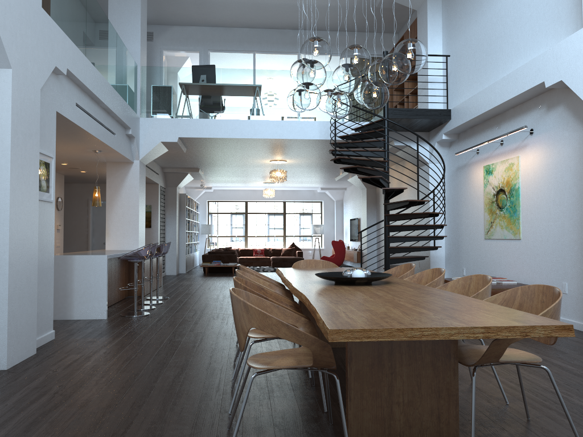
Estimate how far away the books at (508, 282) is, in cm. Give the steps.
Edges: (496, 281), (517, 282)
Actual size ≈ 29.1 cm
Size in the image = sqrt((517 - 496)^2 + (282 - 281)^2) = 21 px
Focal length ≈ 500 px
Depth = focal length * actual size / size in the image = 500 * 29.1 / 21 = 692.9 cm
